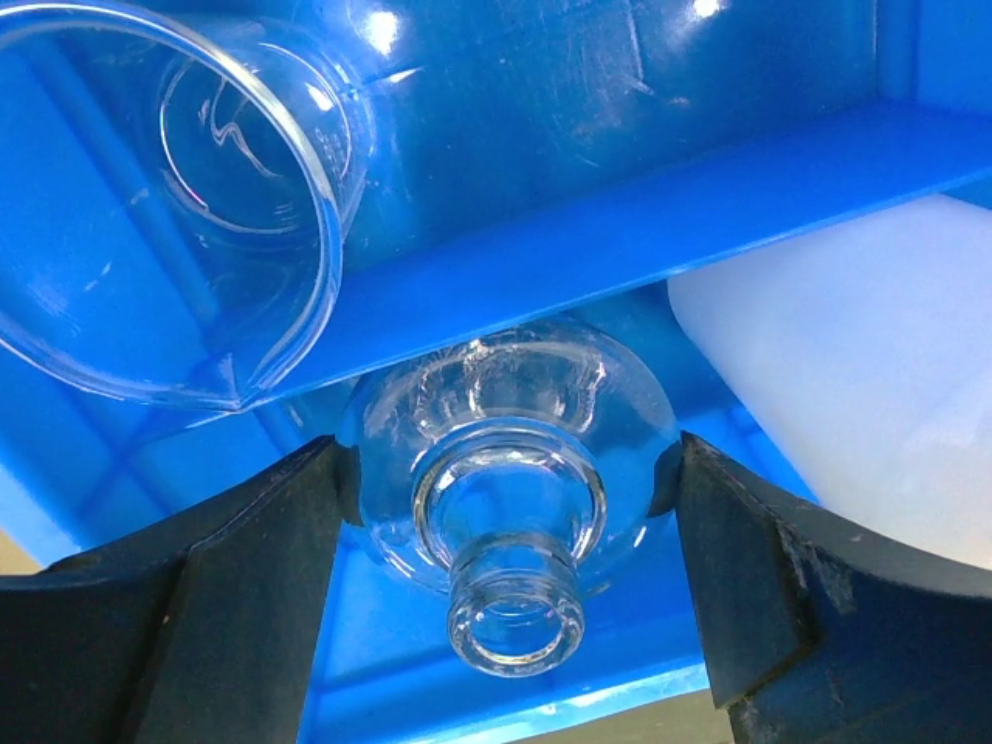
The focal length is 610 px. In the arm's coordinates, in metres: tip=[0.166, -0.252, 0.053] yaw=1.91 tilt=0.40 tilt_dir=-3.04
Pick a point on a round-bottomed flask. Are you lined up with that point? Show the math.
Round-bottomed flask: at (512, 445)
Going straight down, the gripper lands at: (507, 450)
Gap right in the image ≈ -0.002 m
Gap up in the image ≈ 0.020 m
Image right, in the arm's axes = (cos(yaw), sin(yaw)) = (cos(1.91), sin(1.91)) = (-0.333, 0.943)
Image up, in the arm's axes = (-sin(yaw), cos(yaw)) = (-0.943, -0.333)
Move = gap right × image right + gap up × image up = -0.002 × (-0.333, 0.943) + 0.020 × (-0.943, -0.333) = (-0.018, -0.009) m
New position = tip + move = (0.166, -0.252) + (-0.018, -0.009) = (0.148, -0.261) m
Length of the move = √((-0.018)² + (-0.009)²) = 0.02012 m
Lined up (within 0.02 m)? 0.02012 ≥ 0.02, so no
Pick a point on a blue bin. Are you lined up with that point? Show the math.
Blue bin: at (456, 259)
Going straight down, the gripper lands at: (507, 450)
Gap right in the image ≈ -0.011 m
Gap up in the image ≈ 0.042 m
Image right, in the arm's axes = (cos(yaw), sin(yaw)) = (cos(1.91), sin(1.91)) = (-0.333, 0.943)
Image up, in the arm's axes = (-sin(yaw), cos(yaw)) = (-0.943, -0.333)
Move = gap right × image right + gap up × image up = -0.011 × (-0.333, 0.943) + 0.042 × (-0.943, -0.333) = (-0.036, -0.024) m
New position = tip + move = (0.166, -0.252) + (-0.036, -0.024) = (0.130, -0.276) m
Length of the move = √((-0.036)² + (-0.024)²) = 0.043 m
Lined up (within 0.02 m)? 0.043 ≥ 0.02, so no
